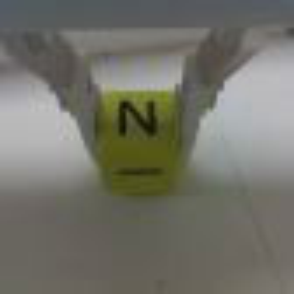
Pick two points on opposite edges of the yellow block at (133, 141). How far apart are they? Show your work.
True size ~ 3.6 cm
Edges: (99, 141), (176, 141)
Size in the image = 176 - 99 = 77 px
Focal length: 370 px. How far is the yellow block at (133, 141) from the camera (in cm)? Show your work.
Distance = focal length * true size / size in the image = 370 * 3.6 / 77 = 17.3 cm
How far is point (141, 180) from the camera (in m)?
0.19
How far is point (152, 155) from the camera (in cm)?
17.2
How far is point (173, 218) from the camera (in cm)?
17.6
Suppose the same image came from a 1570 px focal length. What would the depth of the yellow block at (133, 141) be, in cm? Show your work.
Distance = focal length * true size / size in the image = 1570 * 3.6 / 77 = 73.4 cm
